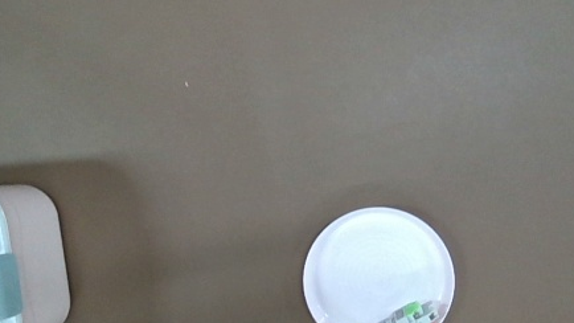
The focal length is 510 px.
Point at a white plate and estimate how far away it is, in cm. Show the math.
Position in the image: (378, 260)
Endpoints: (303, 281), (454, 281)
Apparent span = 454 - 303 = 151 px
True span ≈ 18.5 cm
Distance = focal length * true span / apparent span = 510 * 18.5 / 151 = 62.5 cm
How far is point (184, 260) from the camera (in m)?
0.656
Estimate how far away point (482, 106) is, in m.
0.613
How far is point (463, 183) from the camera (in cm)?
62.3
